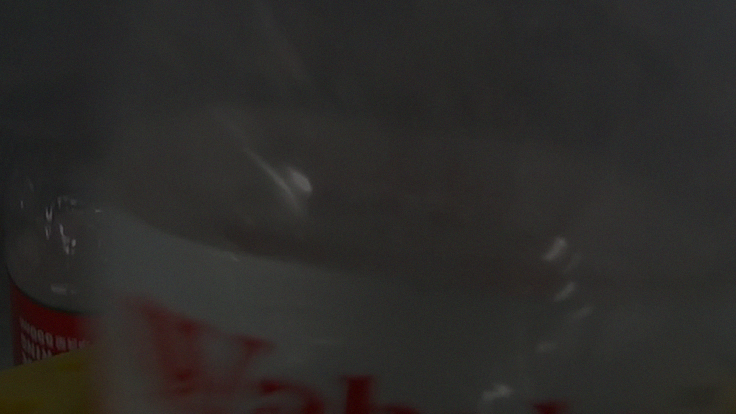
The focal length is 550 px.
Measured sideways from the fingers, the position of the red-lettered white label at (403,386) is 3 mm right.
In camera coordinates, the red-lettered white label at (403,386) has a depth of 46 mm.
